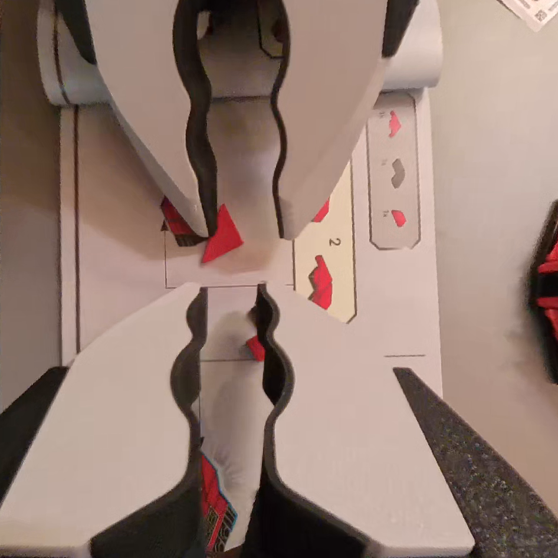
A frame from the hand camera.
Prompt: The spot at <249, 338> is how far from the camera? A rough figure will do. Write numbers in words.
Response: one hundred fifty-nine millimetres

Prompt: How far does the camera sit from the spot at <117, 301>? A rough figure will do. Write numbers in words.
Response: one hundred fifty-eight millimetres

Prompt: Give the depth of the spot at <317, 391> relative to the camera. A rough figure will do. Write numbers in words.
Response: eighty-nine millimetres

